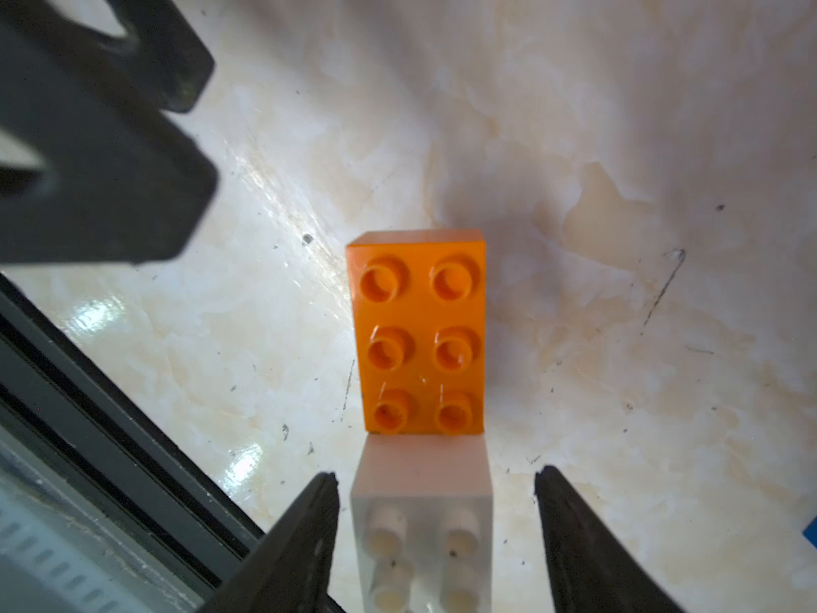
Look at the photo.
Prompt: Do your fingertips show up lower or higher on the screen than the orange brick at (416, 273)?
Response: lower

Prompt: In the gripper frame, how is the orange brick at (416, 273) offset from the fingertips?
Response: 0.6 centimetres left, then 5.7 centimetres up, then 1.1 centimetres forward

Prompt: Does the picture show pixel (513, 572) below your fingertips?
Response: yep

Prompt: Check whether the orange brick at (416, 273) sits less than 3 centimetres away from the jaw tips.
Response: nope

